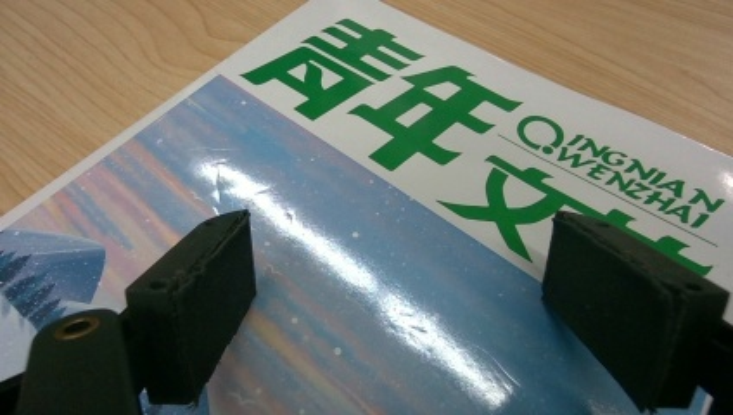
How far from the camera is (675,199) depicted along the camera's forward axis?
11.2 cm

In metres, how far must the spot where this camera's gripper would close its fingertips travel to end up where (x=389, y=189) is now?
0.015

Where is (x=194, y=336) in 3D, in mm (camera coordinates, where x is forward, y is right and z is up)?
(65, -30, -22)

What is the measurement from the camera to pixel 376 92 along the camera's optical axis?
13.7 cm

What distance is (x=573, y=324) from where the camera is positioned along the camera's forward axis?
80 millimetres

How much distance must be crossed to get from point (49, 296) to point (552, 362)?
133 millimetres

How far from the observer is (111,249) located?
0.108 meters

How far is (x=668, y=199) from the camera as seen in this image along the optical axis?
0.367 ft

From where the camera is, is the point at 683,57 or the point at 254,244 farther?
the point at 683,57

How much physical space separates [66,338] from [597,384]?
10.8 centimetres

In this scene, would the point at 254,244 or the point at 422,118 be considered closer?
the point at 254,244

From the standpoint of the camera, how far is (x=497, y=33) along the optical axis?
0.178 m

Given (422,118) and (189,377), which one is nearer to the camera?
(189,377)

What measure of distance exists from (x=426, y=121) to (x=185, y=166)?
82 mm

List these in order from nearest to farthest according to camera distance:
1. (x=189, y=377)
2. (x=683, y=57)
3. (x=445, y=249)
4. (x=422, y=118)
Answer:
(x=189, y=377), (x=445, y=249), (x=422, y=118), (x=683, y=57)

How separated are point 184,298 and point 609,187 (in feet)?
0.394

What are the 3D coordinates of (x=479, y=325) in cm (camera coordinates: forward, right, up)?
(9.6, 3.0, -3.0)

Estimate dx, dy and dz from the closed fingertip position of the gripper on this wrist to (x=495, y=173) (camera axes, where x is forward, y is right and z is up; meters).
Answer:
(0.007, 0.033, 0.019)

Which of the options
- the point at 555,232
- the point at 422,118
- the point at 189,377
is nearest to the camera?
the point at 189,377

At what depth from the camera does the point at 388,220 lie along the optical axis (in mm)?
111

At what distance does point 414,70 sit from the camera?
0.143 m

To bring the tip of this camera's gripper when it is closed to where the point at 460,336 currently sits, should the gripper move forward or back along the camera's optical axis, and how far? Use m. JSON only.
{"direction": "back", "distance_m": 0.017}

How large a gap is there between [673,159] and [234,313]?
13.8cm

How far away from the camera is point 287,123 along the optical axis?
0.130 meters

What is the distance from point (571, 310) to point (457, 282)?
0.029 m

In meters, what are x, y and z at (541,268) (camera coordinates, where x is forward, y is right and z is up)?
(0.103, 0.049, -0.017)

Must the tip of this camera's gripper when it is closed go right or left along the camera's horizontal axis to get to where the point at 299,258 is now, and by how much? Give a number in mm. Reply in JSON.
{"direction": "left", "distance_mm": 27}
